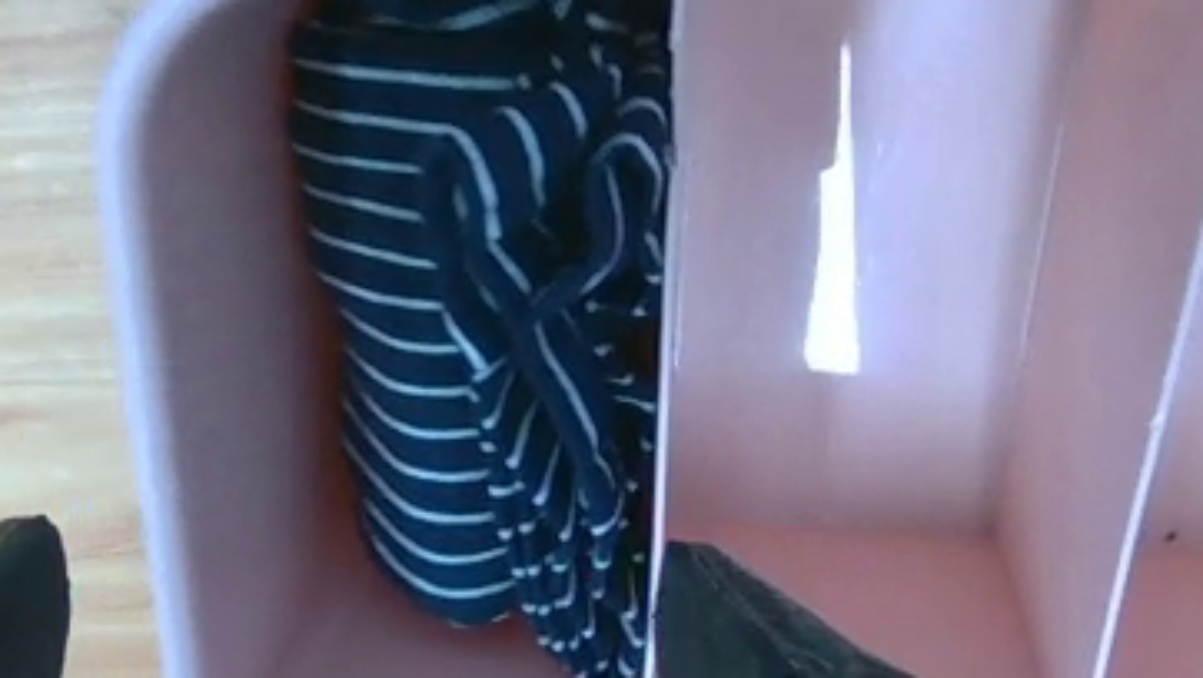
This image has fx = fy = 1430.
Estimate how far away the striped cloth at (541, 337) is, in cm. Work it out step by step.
True size ≈ 4.2 cm
Opposite edges: (343, 337), (653, 337)
Size in pixels = 653 − 343 = 310 px
Depth = focal length × true size / size in pixels = 1430 × 4.2 / 310 = 19.4 cm
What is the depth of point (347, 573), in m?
0.23
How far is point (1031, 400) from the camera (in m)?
0.24
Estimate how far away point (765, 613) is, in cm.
11.3
